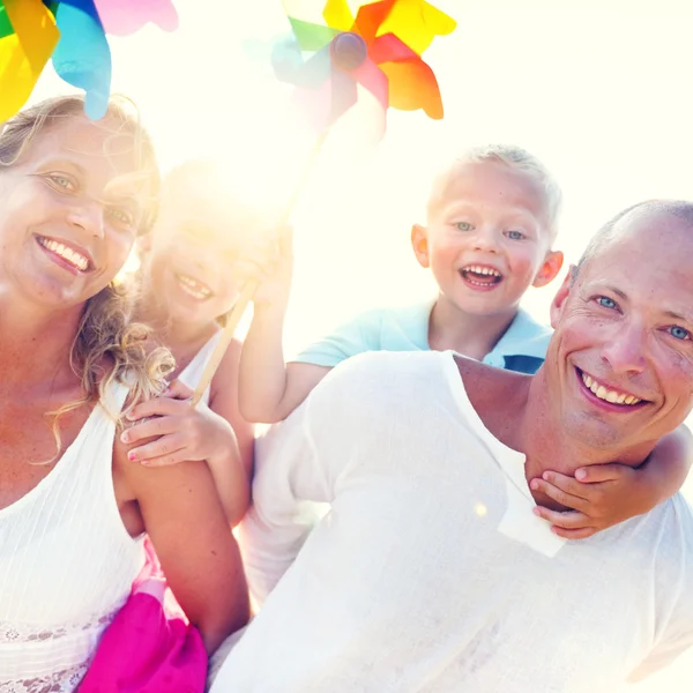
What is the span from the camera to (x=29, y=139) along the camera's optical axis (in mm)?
2174

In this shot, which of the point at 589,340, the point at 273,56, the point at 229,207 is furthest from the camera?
the point at 229,207

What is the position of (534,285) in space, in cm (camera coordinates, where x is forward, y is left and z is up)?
(316, -70, 23)

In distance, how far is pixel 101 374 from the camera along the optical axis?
2266 mm

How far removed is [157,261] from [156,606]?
1.20 metres

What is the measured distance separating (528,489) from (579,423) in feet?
0.65

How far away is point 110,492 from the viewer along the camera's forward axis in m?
2.11

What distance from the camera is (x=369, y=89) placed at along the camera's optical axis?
2.26 metres

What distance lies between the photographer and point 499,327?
3.01 m

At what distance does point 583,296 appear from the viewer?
1951 millimetres

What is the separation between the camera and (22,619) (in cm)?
203

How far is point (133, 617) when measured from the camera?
2186mm

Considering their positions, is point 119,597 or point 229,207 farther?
point 229,207

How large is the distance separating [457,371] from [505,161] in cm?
121

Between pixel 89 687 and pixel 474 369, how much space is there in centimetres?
123

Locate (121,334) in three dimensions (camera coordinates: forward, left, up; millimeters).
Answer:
(2350, 624, 34)

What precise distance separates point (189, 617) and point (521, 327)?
1.50m

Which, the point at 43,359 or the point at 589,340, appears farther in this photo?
the point at 43,359

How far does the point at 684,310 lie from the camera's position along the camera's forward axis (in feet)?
6.04

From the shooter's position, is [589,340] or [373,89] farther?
[373,89]

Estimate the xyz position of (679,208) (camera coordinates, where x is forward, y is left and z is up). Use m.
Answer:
(1.90, -0.75, 0.31)

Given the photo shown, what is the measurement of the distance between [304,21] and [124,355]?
1.01 metres

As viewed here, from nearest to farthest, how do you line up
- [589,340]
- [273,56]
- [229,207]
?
[589,340], [273,56], [229,207]
